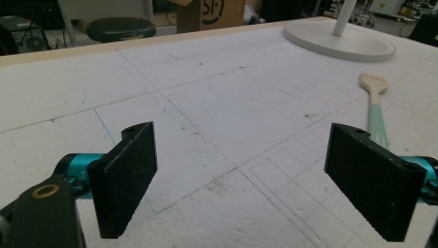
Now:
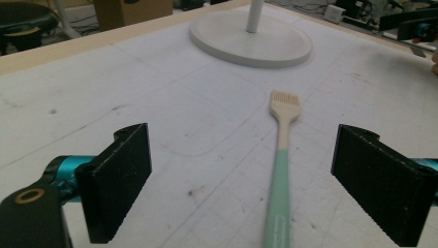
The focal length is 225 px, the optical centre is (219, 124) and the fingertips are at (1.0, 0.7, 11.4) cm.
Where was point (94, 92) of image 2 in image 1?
[223, 57]
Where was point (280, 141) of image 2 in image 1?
[372, 100]
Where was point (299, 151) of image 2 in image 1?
[389, 110]
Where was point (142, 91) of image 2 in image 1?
[256, 61]
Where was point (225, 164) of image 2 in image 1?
[329, 107]
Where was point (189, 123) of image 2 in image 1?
[296, 82]
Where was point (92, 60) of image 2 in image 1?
[216, 41]
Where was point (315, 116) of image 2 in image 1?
[402, 93]
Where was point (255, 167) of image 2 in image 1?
[353, 112]
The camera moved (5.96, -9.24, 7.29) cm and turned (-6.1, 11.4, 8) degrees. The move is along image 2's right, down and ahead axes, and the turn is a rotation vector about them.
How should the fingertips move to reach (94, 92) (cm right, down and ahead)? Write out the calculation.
Same point in image 1: (223, 57)
Lens distortion: small
Without the rotation = (223, 57) rotated by (6.1, -11.4, -8) degrees = (165, 32)
Disparity in x = 165 - 94 = 71 px
Pixels from centre = 165 - 219 = -54 px
Depth = (focal length * move right - pixels from centre * move ahead) / disparity = (225 * 5.96 - (-54) * 7.29) / 71 = (1341 - (-393.66)) / 71 = 1734.66 / 71 = 24.4 cm
Right of the camera = (x - centre x) * depth / focal length = (94 - 219) * 24.4 / 225 = -13.6 cm
Down from the camera = (y - centre y) * depth / focal length = (92 - 124) * 24.4 / 225 = -3.5 cm
Offset = (right, down, depth) - fingertips = (-13.6, -3.5, 24.4) - (1.0, 0.7, 11.4) = (-14.6, -4.2, 13.0) cm
Between the fingers? no
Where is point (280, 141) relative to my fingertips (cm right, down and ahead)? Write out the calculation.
Same point in image 1: (372, 100)
Lens distortion: small
Without the rotation = (372, 100) rotated by (6.1, -11.4, -8) degrees = (310, 63)
Disparity in y = 63 - 141 = -78 px
Pixels from centre = 63 - 124 = -61 px
Depth = (focal length * move down - pixels from centre * move ahead) / disparity = (225 * (-9.24) - (-61) * 7.29) / (-78) = (-2079 - (-444.69)) / (-78) = -1634.31 / (-78) = 21.0 cm
Right of the camera = (x - centre x) * depth / focal length = (280 - 219) * 21.0 / 225 = 5.7 cm
Down from the camera = (y - centre y) * depth / focal length = (141 - 124) * 21.0 / 225 = 1.6 cm
Offset = (right, down, depth) - fingertips = (5.7, 1.6, 21.0) - (1.0, 0.7, 11.4) = (4.7, 0.9, 9.6) cm
Between the fingers? no
